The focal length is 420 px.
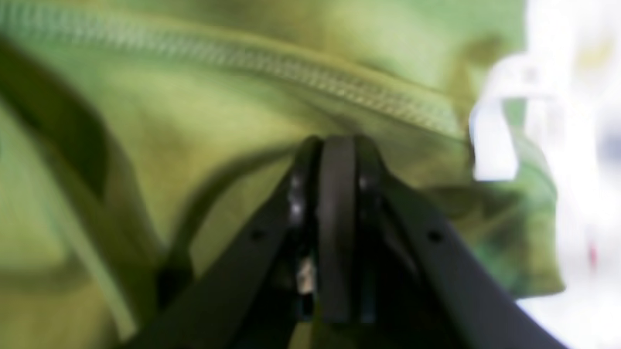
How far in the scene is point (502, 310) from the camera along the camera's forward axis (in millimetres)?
62

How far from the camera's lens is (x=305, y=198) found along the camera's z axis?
0.309 feet

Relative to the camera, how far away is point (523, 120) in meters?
0.103

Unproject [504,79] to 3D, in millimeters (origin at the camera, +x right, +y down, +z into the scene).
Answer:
(48, -23, 103)

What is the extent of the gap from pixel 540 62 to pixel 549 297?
0.199ft

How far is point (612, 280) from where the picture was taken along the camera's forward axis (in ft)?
0.339

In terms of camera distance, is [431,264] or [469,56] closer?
[431,264]

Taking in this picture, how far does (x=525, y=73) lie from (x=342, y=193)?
0.055m

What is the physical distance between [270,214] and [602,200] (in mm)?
84

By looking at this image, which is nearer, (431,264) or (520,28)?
(431,264)

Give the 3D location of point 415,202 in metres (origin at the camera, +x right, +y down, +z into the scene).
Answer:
(0.023, 0.006, 0.091)

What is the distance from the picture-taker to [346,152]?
0.098 metres

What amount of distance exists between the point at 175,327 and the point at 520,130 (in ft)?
0.294

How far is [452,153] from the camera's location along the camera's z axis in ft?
0.338

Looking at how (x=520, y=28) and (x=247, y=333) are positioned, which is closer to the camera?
(x=247, y=333)

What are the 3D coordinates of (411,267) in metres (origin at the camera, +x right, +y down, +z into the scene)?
(0.019, 0.017, 0.075)

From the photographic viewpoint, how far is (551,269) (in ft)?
0.345

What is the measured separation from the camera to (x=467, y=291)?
0.216 ft

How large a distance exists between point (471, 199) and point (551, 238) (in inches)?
0.98

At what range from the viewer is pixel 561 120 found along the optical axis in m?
0.102

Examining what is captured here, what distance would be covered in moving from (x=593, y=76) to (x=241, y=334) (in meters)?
0.100
